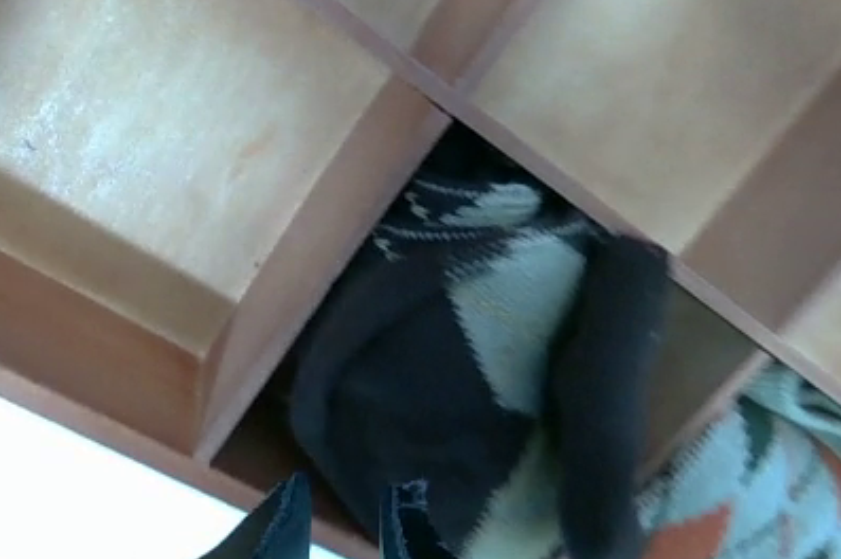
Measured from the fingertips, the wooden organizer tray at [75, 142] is 10 cm away.
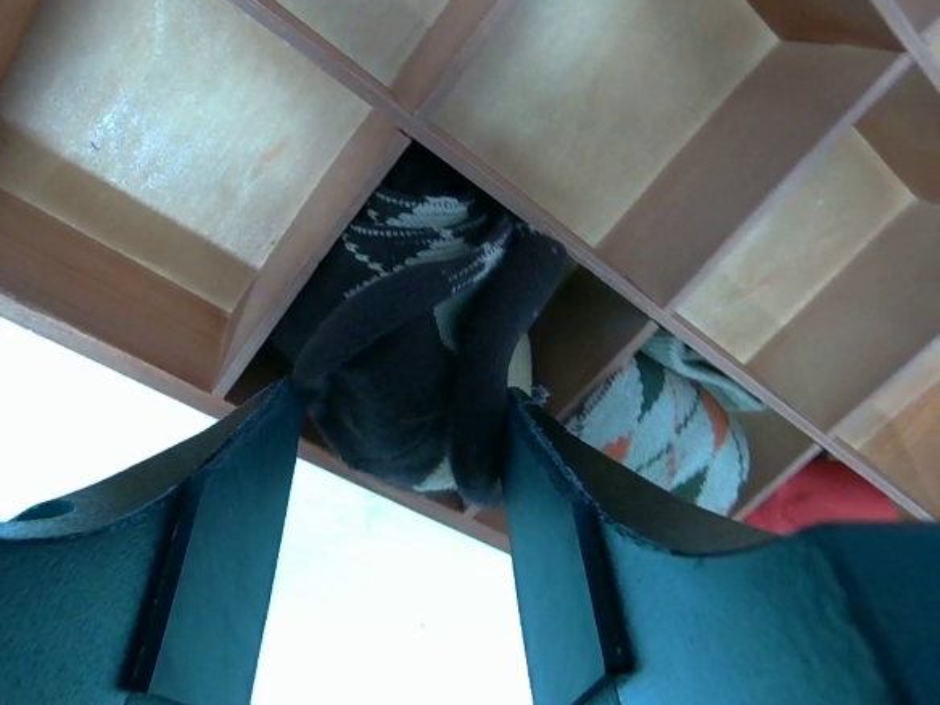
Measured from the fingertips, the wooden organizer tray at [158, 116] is 10 cm away.
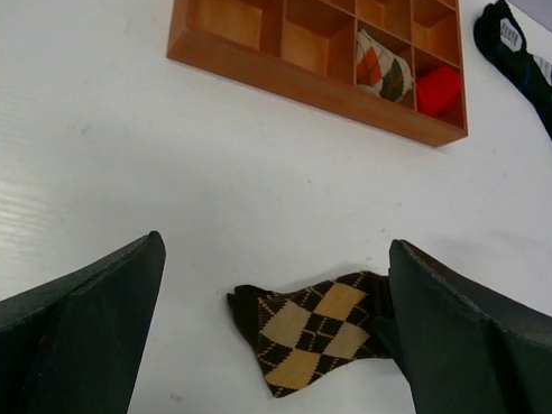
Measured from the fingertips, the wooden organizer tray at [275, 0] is 34 cm away.
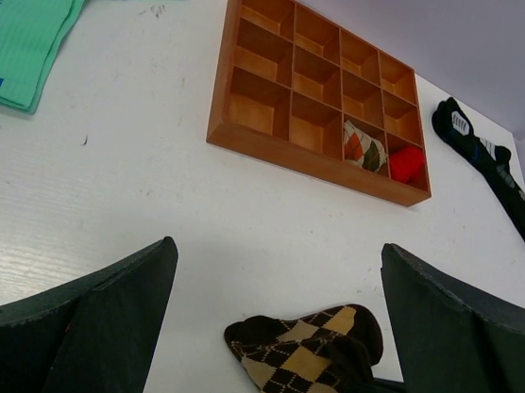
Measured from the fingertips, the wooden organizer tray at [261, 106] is 39 cm away.
